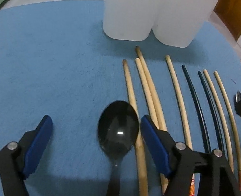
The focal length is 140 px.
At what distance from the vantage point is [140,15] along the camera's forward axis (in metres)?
0.143

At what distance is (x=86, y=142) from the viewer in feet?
0.365

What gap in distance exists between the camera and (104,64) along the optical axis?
15.1 cm

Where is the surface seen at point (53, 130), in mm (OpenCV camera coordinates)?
(-55, 29, 109)

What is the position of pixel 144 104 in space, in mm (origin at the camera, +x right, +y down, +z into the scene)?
(24, 6, 138)

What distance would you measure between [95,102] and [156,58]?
0.317 feet

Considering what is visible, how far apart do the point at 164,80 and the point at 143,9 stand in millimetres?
82

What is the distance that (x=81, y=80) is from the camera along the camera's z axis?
0.447 feet

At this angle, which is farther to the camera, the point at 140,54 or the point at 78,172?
the point at 140,54

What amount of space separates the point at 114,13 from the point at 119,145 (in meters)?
0.141

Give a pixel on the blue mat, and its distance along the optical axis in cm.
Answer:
(30, 59), 13.5 cm

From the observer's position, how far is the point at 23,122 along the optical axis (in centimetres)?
10.5

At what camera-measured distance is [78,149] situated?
10.7 cm

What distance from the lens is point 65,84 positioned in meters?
0.131

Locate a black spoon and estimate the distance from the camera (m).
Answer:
[117, 131], 0.106 m

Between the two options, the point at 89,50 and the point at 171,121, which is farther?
the point at 89,50

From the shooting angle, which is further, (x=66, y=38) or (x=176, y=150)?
(x=66, y=38)

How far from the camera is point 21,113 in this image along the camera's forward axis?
0.354 ft

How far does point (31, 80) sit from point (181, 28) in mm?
196
